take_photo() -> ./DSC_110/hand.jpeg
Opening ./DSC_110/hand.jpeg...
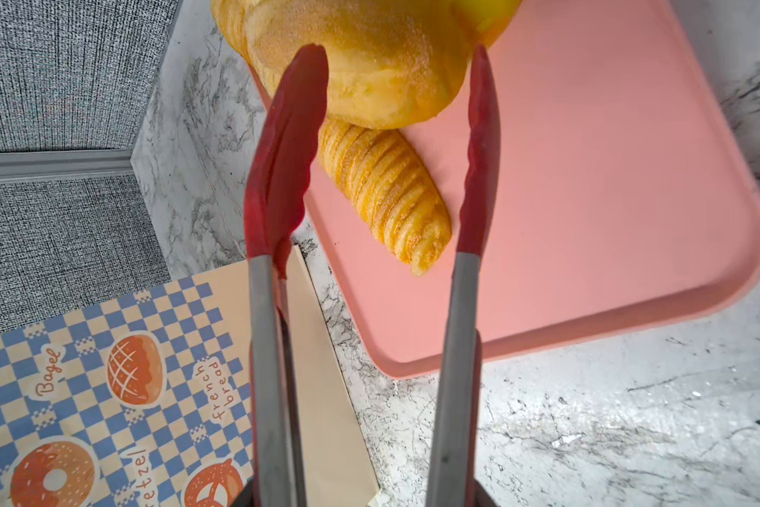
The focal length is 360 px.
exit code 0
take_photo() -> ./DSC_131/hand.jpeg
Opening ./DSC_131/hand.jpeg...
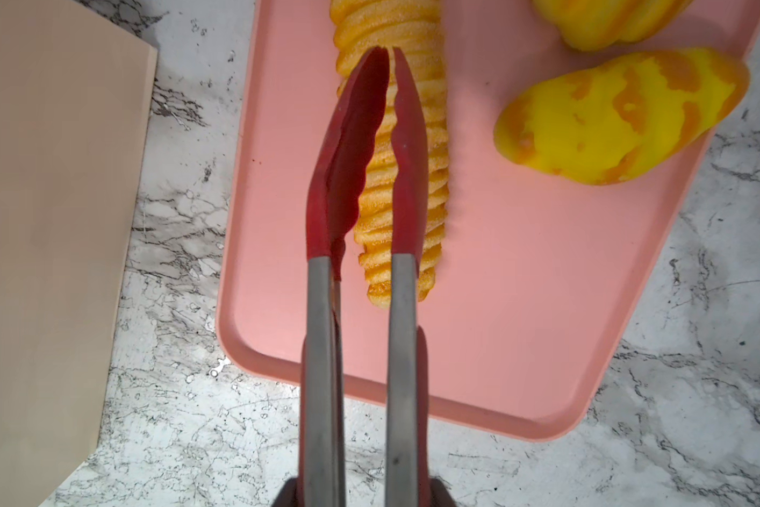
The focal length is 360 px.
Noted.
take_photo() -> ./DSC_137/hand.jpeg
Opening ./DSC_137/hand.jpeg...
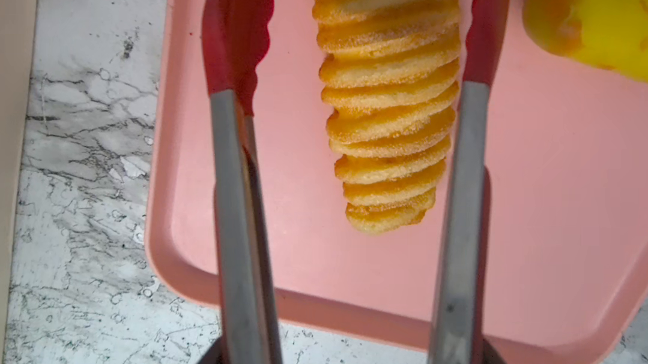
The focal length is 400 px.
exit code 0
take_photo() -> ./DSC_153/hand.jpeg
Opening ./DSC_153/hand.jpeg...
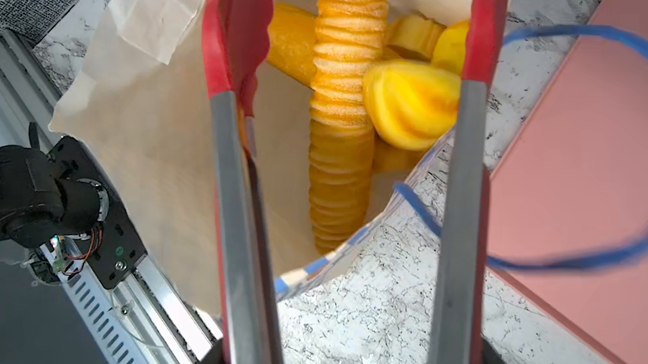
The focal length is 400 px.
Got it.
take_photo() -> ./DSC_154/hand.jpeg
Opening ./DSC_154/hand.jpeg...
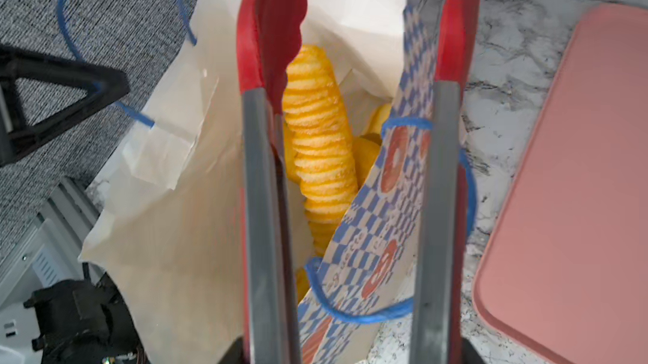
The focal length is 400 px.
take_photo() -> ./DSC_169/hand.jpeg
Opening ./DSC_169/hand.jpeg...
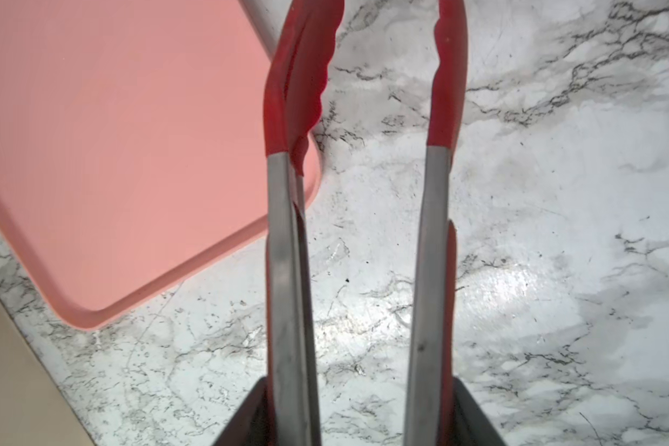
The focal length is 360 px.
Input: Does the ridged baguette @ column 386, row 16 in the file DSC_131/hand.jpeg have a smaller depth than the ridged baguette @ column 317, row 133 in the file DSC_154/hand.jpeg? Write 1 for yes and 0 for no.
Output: 1
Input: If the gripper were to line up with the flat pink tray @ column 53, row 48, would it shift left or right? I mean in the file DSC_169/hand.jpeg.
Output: Left.
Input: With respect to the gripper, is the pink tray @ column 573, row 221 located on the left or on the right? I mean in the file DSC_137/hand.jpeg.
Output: Right.
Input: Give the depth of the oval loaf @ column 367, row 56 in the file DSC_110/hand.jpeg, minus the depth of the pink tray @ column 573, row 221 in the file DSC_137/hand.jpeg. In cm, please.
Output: -4.4 cm.
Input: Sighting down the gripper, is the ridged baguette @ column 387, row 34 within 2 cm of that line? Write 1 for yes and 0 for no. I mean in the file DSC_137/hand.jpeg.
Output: 0
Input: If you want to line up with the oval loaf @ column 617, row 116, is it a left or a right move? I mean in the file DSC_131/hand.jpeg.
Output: Right.
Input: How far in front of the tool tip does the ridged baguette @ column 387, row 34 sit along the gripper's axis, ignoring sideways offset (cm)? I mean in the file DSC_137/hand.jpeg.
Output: 7.5 cm.
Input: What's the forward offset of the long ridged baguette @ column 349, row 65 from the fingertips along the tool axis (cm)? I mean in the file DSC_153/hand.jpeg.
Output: 19.9 cm.
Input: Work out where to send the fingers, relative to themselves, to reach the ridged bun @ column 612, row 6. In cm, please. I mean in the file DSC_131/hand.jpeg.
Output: 12.1 cm to the right, then 12.5 cm up, then 14.8 cm forward.
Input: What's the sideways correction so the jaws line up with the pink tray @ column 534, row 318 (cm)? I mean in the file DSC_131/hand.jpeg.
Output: 12.0 cm to the right.
